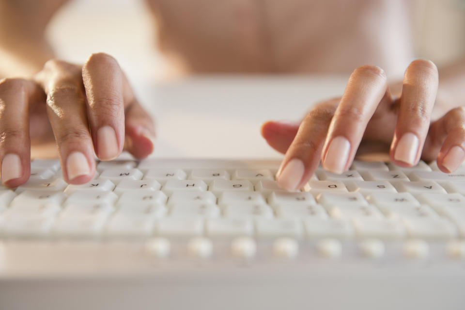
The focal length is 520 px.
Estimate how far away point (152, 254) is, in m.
0.16
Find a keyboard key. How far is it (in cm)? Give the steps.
Location: (409, 212)
Opposite edges: (379, 209), (437, 213)
Span in pixels = √((437 − 379)² + (213 − 209)²) = 58 px
Real span ≈ 1.9 cm
Distance = focal length × real span / span in pixels = 520 × 1.9 / 58 = 17.0 cm
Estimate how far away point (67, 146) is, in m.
0.20
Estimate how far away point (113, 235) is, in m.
0.16
